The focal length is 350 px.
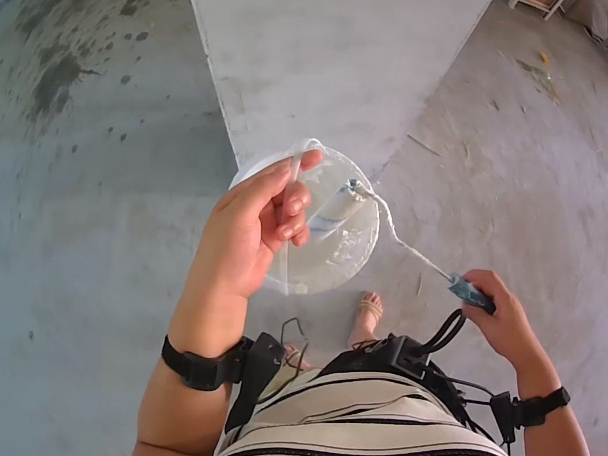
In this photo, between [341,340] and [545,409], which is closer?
[545,409]

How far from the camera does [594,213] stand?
5.121ft

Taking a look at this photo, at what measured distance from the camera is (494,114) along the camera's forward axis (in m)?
1.67

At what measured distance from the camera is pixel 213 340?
0.27m

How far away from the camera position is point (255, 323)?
1299 mm

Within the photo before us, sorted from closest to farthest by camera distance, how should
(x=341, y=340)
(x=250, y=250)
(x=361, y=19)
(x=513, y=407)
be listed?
(x=250, y=250) → (x=513, y=407) → (x=361, y=19) → (x=341, y=340)

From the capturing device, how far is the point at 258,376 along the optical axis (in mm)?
285

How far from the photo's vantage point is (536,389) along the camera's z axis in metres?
0.33

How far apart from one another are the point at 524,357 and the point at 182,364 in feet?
1.27

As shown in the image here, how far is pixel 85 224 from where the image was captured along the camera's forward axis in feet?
4.71

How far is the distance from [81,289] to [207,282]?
1.52 metres

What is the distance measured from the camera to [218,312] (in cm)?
27.0

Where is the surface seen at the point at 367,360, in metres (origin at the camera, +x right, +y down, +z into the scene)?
(0.087, 0.179, 0.451)

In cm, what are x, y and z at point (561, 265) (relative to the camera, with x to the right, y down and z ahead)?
(135.5, 15.7, 148.1)

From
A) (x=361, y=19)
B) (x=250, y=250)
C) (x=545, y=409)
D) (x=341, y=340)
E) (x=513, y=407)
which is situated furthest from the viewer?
(x=341, y=340)

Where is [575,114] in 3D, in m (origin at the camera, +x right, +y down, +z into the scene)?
(1.831, -0.830, 1.775)

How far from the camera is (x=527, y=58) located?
1.82 meters

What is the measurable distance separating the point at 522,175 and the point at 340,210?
1.66 meters

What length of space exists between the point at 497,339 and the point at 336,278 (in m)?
0.22

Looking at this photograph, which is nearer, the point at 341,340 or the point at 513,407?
the point at 513,407

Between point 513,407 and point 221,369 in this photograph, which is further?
point 513,407

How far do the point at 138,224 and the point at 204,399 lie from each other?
1.43 metres

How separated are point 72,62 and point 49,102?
0.29 m
